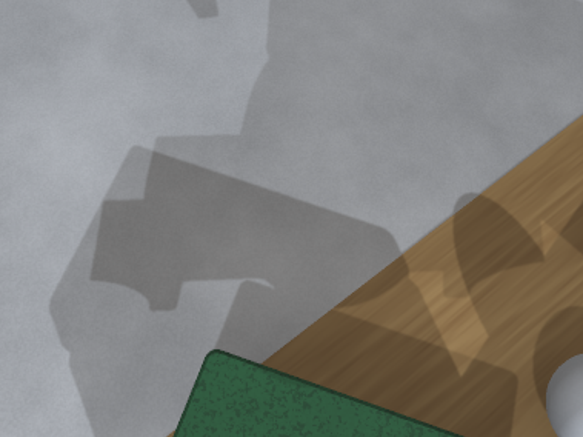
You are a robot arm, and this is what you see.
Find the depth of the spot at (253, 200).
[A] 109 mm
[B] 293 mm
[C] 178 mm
C
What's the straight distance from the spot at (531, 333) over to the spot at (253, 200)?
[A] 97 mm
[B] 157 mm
A
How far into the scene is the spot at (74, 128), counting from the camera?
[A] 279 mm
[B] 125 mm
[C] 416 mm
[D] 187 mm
D
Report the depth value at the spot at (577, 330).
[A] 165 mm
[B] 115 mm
A
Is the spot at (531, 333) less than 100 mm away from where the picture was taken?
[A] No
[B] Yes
A
